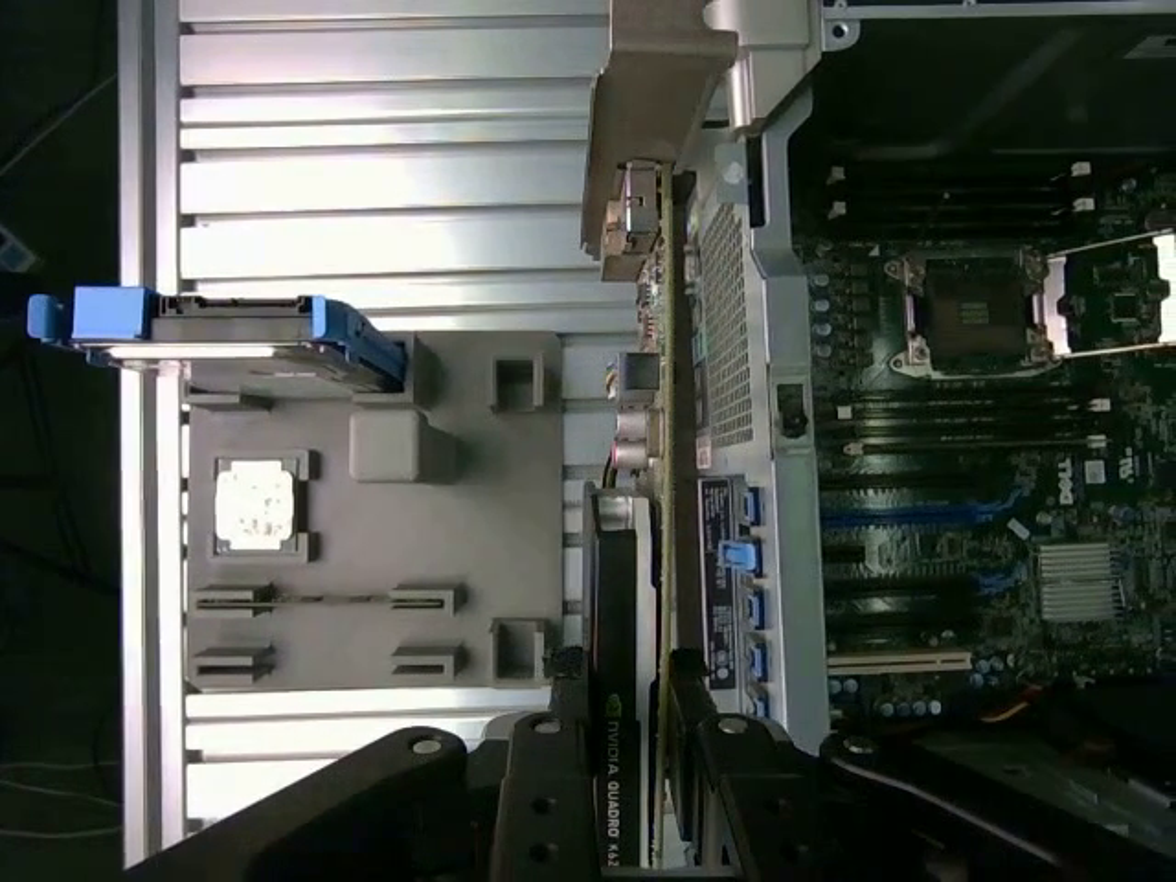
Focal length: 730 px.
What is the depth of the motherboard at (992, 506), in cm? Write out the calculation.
Real span ≈ 31.3 cm
Endpoints: (986, 167), (996, 716)
Span in the image = √((996 − 986)² + (716 − 167)²) = 549 px
Depth = focal length × real span / span in the image = 730 × 31.3 / 549 = 41.6 cm
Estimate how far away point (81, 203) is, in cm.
127.9
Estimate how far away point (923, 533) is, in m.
0.416
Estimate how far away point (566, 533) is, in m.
0.432
